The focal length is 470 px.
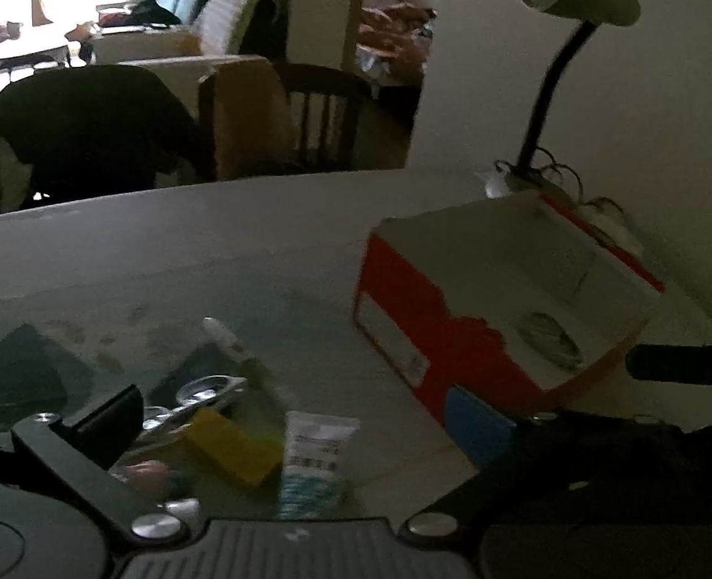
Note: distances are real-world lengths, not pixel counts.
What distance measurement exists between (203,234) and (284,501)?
0.35 m

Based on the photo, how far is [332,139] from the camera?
1.25m

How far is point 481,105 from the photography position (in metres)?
1.05

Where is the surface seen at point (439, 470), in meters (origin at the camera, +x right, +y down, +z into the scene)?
(0.069, 0.142, 0.352)

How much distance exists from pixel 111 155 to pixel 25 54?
7.182 ft

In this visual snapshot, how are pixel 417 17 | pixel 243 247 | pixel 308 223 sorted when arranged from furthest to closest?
pixel 417 17 > pixel 308 223 > pixel 243 247

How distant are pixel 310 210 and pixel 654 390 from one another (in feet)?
1.61

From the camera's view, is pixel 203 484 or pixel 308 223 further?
pixel 308 223

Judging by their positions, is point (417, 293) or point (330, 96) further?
point (330, 96)

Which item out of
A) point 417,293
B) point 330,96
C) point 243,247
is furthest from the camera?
point 330,96

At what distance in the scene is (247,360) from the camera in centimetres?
37.9

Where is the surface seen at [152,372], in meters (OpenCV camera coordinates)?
(-0.170, 0.072, 0.367)

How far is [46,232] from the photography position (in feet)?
1.56

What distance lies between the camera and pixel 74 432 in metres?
0.09

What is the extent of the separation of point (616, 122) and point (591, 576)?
36.14 inches

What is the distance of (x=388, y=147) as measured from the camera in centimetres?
279.4

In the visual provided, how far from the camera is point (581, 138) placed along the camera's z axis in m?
0.83

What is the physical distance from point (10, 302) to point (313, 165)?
978 millimetres

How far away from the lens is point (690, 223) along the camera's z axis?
26.33 inches

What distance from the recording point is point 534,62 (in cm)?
88.2

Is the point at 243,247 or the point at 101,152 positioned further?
the point at 101,152

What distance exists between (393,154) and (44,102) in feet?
7.01

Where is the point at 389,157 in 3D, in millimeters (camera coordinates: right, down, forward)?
(210, -771, 2693)
